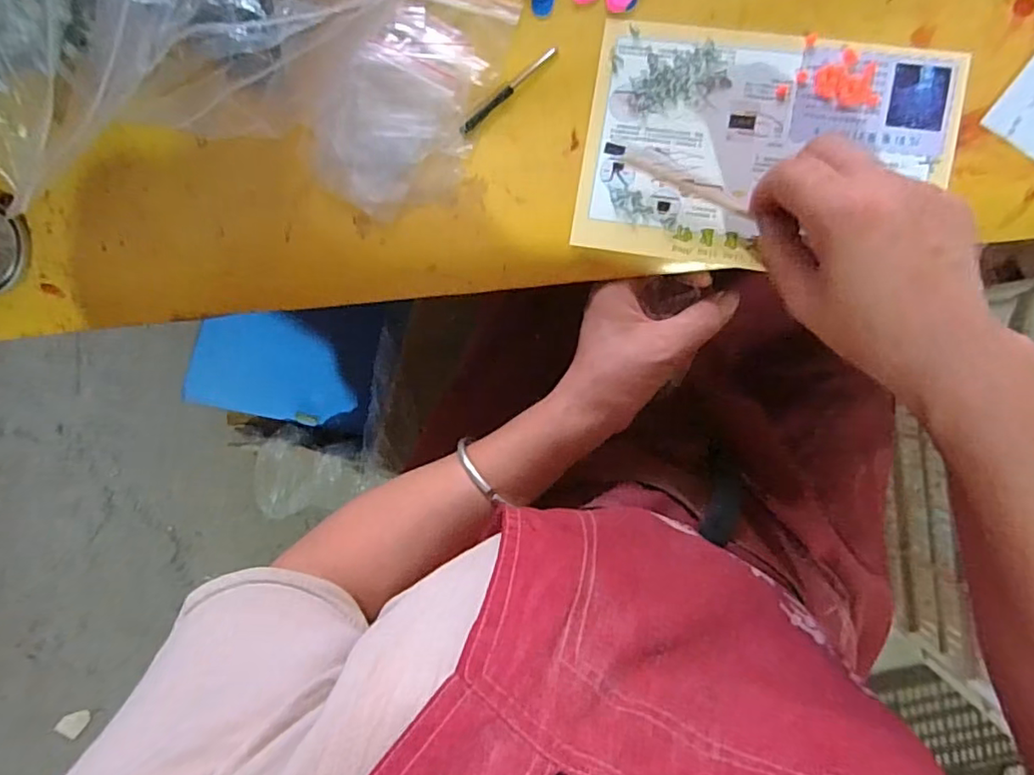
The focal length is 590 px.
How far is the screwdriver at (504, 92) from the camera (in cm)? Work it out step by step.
Edges: (462, 133), (554, 47)
Real span across the view ≈ 7.7 cm
Apparent span = √((554 - 462)² + (133 - 47)²) = 126 px
Distance = focal length × real span / apparent span = 590 × 7.7 / 126 = 36.1 cm
